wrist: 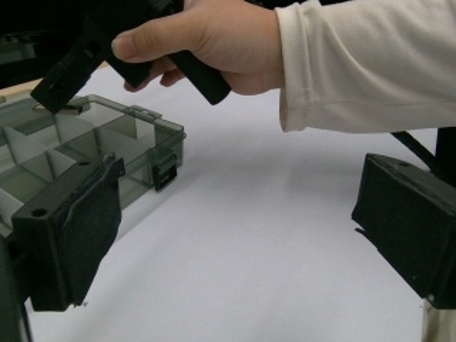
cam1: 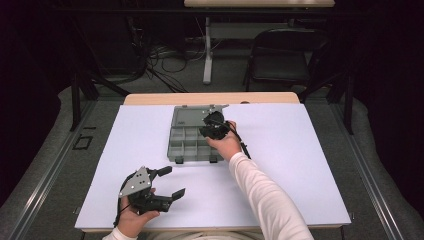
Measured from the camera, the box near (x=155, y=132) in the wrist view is 304 millimeters away.
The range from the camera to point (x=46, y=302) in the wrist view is 71 millimeters.
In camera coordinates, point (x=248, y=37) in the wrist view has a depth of 210 millimeters.
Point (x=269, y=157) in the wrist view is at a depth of 335 millimeters.
